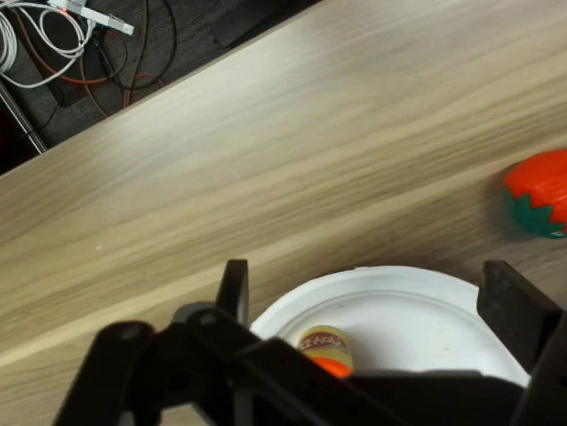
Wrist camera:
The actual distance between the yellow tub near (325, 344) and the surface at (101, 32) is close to 1370 mm.
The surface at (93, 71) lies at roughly 1368 mm from the camera.
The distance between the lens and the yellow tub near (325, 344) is 271 mm.
